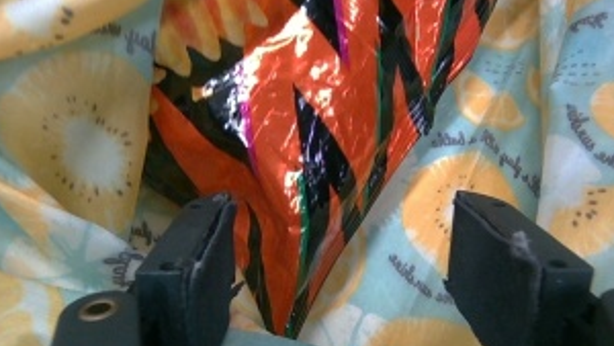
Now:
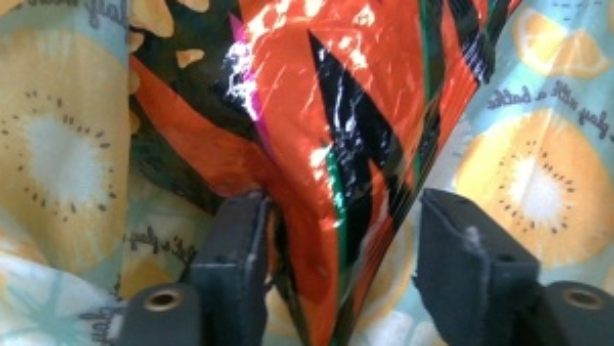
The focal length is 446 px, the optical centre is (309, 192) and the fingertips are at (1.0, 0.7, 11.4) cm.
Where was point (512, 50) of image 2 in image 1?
[453, 102]
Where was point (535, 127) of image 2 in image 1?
[466, 165]
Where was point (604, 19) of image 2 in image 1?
[523, 85]
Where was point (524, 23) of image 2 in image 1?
[464, 83]
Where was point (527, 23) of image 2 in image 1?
[465, 83]
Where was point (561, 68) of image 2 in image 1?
[489, 120]
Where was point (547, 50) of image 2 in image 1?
[479, 105]
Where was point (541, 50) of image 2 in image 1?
[475, 104]
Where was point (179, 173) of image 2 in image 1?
[176, 181]
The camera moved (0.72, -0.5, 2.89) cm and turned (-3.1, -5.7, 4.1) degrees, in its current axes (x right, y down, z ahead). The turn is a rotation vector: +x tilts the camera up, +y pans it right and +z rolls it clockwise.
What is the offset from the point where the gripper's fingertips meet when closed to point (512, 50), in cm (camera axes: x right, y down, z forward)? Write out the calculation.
Same point in image 1: (453, 102)
Lens distortion: small, but there's too little parallax to triangulate reliably
Depth ≈ 14.5 cm
Right of the camera = (x - centre x) * depth / focal length = (512 - 309) * 14.5 / 446 = 6.6 cm
Down from the camera = (y - centre y) * depth / focal length = (50 - 192) * 14.5 / 446 = -4.6 cm
Offset = (right, down, depth) - fingertips = (6.6, -4.6, 14.5) - (1.0, 0.7, 11.4) = (5.6, -5.3, 3.1) cm
If I closed now, would that point be between the fingertips? no
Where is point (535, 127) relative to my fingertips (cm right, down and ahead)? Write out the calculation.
Same point in image 1: (466, 165)
Lens distortion: small, but there's too little parallax to triangulate reliably
Depth ≈ 13.5 cm
Right of the camera = (x - centre x) * depth / focal length = (535 - 309) * 13.5 / 446 = 6.8 cm
Down from the camera = (y - centre y) * depth / focal length = (127 - 192) * 13.5 / 446 = -2.0 cm
Offset = (right, down, depth) - fingertips = (6.8, -2.0, 13.5) - (1.0, 0.7, 11.4) = (5.8, -2.7, 2.1) cm
If I closed now, would that point be between the fingertips? no
